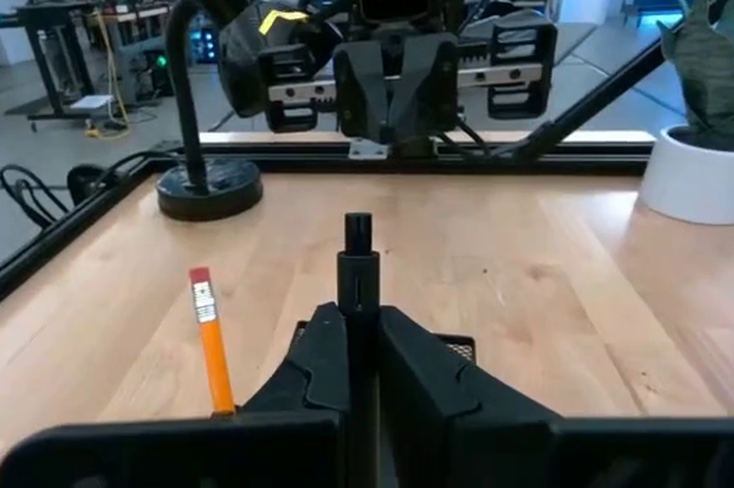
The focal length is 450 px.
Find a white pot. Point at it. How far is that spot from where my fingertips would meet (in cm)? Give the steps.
Where the fingertips would meet: pixel (361, 321), depth ≈ 11.0 cm
White pot: pixel (700, 187), depth ≈ 42.9 cm
Forward = object depth - fingertip depth = 42.9 - 11.0 = 31.9 cm
Right of the fingertips ≈ 35.7 cm
Down from the fingertips ≈ -7.3 cm
Straight-line distance = √(forward² + right² + down²) = √(31.9² + 35.7² + (-7.3)²) = 48.4 cm
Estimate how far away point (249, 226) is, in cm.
49.3
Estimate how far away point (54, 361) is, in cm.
33.2
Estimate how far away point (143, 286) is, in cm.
40.8
